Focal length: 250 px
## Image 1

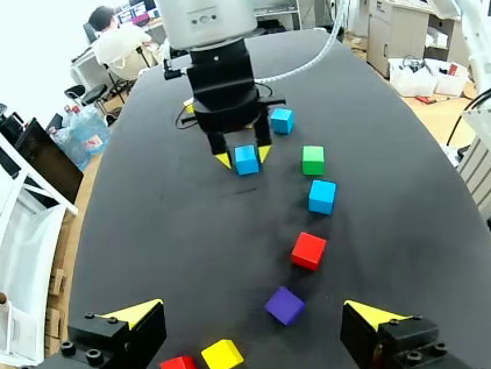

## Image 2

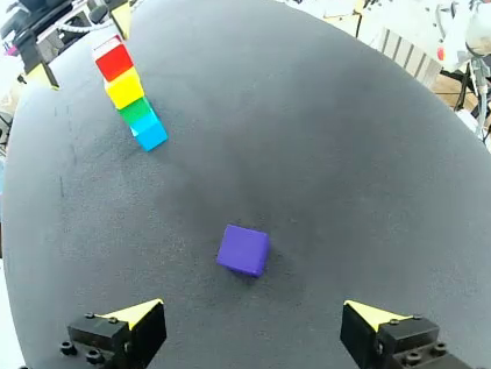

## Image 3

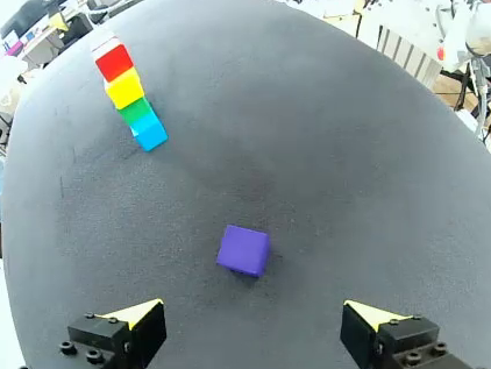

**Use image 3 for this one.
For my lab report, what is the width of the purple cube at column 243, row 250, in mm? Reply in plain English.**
Probably around 35 millimetres.

